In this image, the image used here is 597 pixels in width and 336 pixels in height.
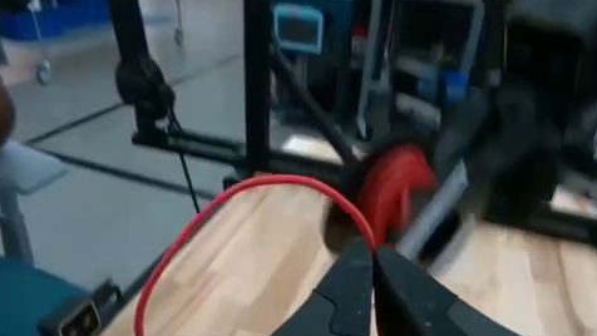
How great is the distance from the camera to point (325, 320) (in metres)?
0.063

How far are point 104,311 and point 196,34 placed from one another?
4.959 m

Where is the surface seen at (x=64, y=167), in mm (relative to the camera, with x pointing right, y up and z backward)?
(-464, 0, -851)

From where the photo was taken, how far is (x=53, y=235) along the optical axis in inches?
69.44

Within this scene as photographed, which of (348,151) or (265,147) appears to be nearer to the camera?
(348,151)

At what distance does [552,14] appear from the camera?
188 millimetres

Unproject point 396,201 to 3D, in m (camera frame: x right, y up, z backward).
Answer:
(0.038, -0.013, -0.155)

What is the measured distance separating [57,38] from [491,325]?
3.962 metres

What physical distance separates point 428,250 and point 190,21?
18.696 ft

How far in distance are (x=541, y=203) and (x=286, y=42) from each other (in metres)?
2.406

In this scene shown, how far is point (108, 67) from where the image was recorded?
12.321 ft

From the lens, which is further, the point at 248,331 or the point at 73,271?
the point at 73,271

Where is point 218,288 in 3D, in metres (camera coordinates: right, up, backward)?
(-0.101, -0.156, -0.525)

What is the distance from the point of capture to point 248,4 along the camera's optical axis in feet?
2.130

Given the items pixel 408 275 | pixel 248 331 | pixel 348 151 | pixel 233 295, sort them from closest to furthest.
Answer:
pixel 408 275 < pixel 248 331 < pixel 233 295 < pixel 348 151

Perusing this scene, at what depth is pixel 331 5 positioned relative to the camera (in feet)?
7.708

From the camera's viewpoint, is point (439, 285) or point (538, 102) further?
point (538, 102)

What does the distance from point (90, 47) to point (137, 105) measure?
3.621 meters

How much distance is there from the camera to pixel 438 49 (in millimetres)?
3173

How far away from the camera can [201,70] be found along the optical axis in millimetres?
3806

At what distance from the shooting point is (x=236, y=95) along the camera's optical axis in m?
3.312

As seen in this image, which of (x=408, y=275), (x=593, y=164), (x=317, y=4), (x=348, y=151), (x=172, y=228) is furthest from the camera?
(x=317, y=4)

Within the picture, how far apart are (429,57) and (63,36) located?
2.924 metres
